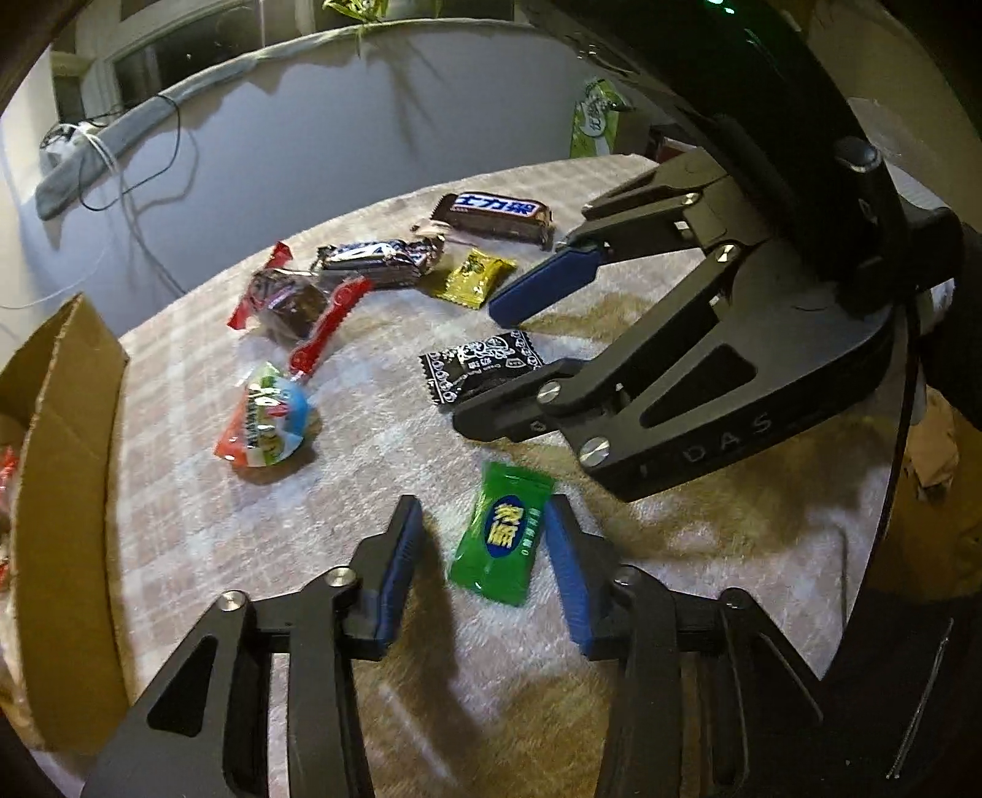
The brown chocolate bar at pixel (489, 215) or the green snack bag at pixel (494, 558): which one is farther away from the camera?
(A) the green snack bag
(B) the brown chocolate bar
(B)
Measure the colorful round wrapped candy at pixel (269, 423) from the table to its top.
0.02 metres
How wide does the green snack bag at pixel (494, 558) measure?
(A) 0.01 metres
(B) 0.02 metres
(B)
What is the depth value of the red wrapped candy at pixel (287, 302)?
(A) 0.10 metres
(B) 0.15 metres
(B)
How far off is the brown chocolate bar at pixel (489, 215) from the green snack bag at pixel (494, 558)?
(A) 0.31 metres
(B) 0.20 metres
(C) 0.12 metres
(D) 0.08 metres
(B)
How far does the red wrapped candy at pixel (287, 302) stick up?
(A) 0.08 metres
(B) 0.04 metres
(B)
